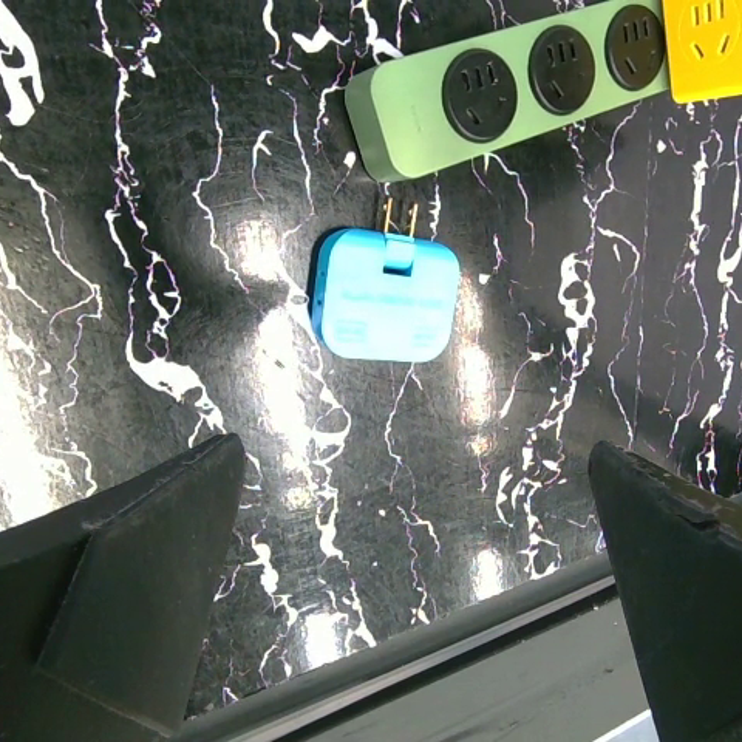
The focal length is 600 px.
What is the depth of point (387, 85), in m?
0.234
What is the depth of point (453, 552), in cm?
34.7
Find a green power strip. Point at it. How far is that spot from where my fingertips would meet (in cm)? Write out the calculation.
Where the fingertips would meet: at (418, 455), depth: about 14.9 cm
Green power strip: at (435, 108), depth: about 24.5 cm
Forward = object depth - fingertip depth = 24.5 - 14.9 = 9.6 cm
Right of the fingertips: about 0.6 cm
Down from the fingertips: about -12.9 cm
Distance = sqrt(forward^2 + right^2 + down^2) = sqrt(9.6^2 + 0.6^2 + (-12.9)^2) = 16.1 cm
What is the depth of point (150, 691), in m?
0.098
